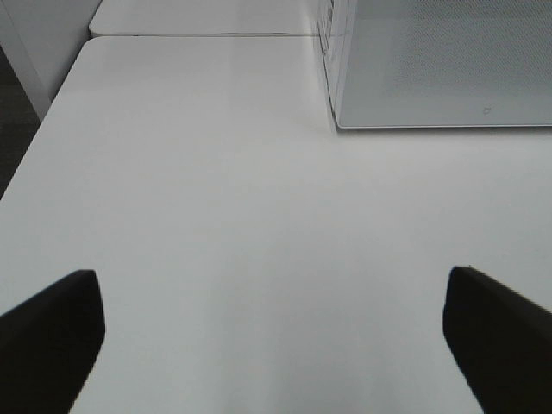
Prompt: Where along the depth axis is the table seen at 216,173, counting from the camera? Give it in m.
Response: approximately 0.477 meters

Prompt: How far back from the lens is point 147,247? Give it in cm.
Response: approximately 40.9 centimeters

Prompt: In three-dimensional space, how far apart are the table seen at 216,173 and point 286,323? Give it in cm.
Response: approximately 19.3 centimeters

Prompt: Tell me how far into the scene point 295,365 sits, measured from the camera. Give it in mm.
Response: approximately 333 millimeters

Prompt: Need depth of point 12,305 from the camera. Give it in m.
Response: approximately 0.365 meters

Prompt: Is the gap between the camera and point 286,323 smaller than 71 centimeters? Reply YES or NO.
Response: YES

